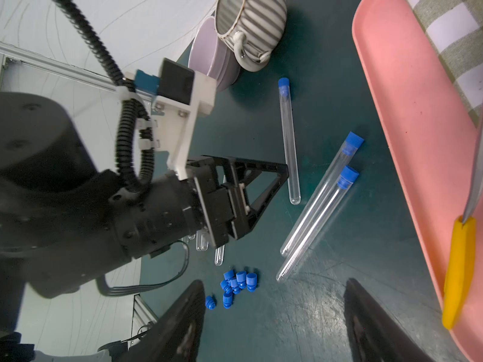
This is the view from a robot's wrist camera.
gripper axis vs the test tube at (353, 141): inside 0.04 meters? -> no
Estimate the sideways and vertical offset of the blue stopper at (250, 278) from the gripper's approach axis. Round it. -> Go 3 centimeters left and 17 centimeters down.
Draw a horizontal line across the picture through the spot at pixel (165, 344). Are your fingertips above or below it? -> In the picture, the fingertips are above the spot at pixel (165, 344).
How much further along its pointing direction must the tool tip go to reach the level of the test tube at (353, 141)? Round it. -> The test tube at (353, 141) is 14 centimeters ahead.
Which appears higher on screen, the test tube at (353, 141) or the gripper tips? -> The test tube at (353, 141) is higher in the camera image.
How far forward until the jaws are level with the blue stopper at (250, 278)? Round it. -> About 14 centimeters along the axis.
